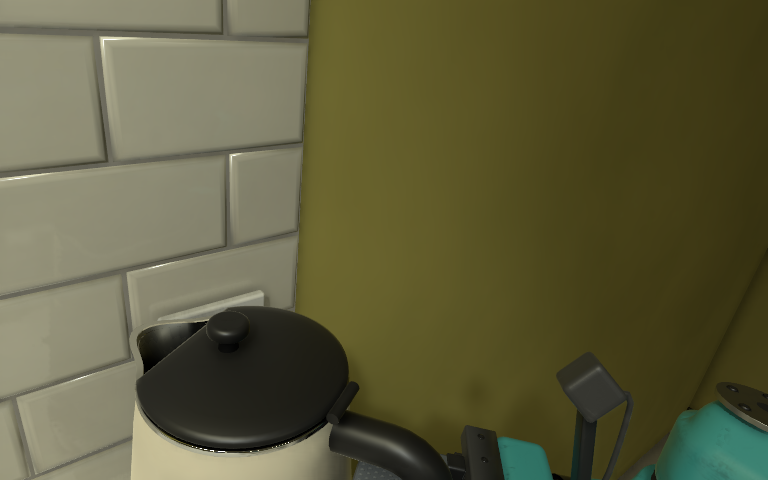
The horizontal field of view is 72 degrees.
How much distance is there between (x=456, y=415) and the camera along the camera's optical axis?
2.562ft

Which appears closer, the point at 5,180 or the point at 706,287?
the point at 5,180

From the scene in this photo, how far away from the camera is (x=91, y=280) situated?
35.1 cm

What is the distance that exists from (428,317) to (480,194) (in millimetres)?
158

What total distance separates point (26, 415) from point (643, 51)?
0.76 meters

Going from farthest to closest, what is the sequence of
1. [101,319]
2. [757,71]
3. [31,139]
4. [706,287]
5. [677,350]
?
1. [677,350]
2. [706,287]
3. [757,71]
4. [101,319]
5. [31,139]

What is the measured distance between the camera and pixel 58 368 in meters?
0.36

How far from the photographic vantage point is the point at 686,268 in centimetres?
119.8

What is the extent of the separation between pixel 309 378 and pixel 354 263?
0.729 ft

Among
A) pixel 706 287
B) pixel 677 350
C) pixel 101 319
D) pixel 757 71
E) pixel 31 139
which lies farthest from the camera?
pixel 677 350

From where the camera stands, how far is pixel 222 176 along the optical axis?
0.38 meters

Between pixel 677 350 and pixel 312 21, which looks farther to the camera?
pixel 677 350

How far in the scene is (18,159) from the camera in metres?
0.29

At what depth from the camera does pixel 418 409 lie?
0.70 metres

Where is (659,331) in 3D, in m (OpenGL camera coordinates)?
(0.667, -0.222, -1.276)

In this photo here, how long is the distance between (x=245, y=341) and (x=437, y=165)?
0.28m

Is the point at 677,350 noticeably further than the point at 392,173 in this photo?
Yes

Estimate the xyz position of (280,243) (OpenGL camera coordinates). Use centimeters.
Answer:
(-8.6, -0.3, -43.5)

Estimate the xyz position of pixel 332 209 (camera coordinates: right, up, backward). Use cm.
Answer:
(-4.5, 2.7, -46.2)

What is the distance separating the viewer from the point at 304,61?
1.246ft

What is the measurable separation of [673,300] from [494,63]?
97.8 cm

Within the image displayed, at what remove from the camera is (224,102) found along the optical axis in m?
0.35

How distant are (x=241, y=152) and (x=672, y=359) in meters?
1.48
